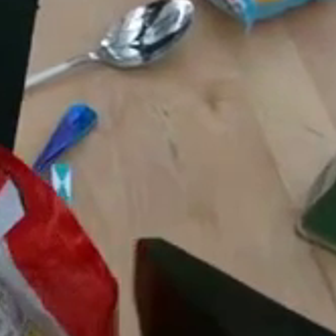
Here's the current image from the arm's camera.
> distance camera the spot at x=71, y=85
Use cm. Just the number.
41.6
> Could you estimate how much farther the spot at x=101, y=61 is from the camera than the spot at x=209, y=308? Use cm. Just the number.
35.1
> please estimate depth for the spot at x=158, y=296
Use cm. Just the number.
9.6
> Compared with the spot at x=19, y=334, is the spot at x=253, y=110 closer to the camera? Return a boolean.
False
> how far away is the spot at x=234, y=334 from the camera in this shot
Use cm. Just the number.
7.6
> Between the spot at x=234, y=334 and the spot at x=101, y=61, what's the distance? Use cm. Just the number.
37.1
